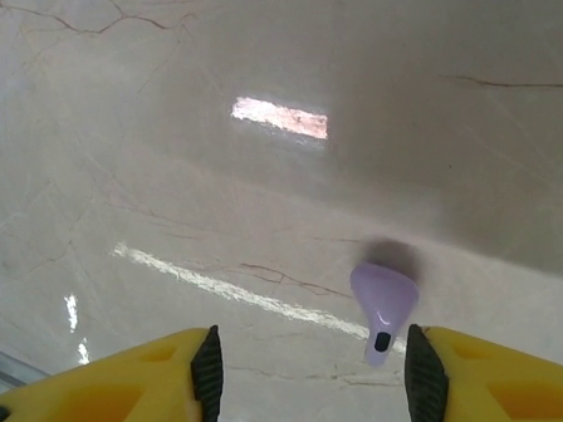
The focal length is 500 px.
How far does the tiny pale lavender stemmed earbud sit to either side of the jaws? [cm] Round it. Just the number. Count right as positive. +2
